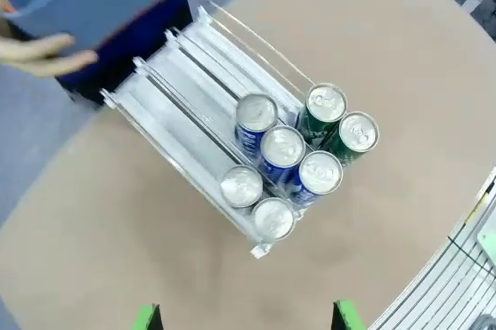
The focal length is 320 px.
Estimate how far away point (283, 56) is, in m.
0.517
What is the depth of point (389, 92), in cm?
51.5
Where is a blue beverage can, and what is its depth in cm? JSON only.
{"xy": [283, 146], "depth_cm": 36.6}
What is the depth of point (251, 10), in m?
0.523
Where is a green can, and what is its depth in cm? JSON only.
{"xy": [324, 108], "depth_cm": 37.0}
